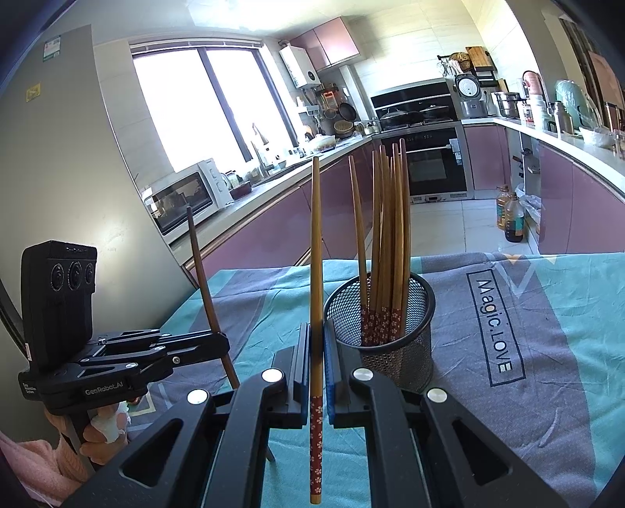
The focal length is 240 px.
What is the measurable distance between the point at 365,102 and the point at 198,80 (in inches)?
72.41

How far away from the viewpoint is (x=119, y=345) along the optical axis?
5.56 inches

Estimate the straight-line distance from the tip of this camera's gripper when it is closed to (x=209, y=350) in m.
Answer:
0.080

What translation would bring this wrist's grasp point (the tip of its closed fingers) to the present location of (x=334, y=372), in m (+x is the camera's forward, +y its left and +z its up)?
(-0.047, -0.007, -0.001)

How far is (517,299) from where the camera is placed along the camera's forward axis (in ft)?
0.695

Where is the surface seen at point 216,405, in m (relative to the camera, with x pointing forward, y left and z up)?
(0.071, 0.035, -0.047)

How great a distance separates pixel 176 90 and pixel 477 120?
2433 millimetres

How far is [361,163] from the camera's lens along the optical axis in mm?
1876

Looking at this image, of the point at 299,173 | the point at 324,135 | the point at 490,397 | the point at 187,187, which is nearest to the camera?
the point at 490,397

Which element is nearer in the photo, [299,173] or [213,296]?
[213,296]

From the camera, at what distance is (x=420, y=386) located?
0.619 feet

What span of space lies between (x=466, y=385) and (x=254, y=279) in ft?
1.453

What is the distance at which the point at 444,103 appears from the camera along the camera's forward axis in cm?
171.3

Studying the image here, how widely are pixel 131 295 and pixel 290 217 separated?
79.4 centimetres

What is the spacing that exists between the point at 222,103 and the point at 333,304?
2006mm

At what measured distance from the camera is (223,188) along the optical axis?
1.043m

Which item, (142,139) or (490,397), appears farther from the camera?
(142,139)

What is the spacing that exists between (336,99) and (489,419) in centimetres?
304.7

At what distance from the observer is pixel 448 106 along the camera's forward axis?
1.665 metres

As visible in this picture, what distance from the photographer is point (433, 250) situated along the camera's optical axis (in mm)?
1556

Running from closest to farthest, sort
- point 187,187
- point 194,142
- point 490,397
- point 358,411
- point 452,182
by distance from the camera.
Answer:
point 358,411 → point 490,397 → point 187,187 → point 194,142 → point 452,182

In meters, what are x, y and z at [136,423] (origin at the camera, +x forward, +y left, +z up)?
(0.247, 0.288, -0.245)

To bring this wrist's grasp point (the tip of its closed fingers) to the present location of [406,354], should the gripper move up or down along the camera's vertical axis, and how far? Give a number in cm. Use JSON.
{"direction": "down", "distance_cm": 2.2}

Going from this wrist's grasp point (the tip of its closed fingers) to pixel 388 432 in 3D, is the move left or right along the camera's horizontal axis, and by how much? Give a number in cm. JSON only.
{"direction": "right", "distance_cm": 1.9}

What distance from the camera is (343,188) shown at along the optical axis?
1585 millimetres

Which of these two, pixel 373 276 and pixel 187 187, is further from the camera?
pixel 187 187

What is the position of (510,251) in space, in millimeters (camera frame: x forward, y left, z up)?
(1208, -1319, 136)
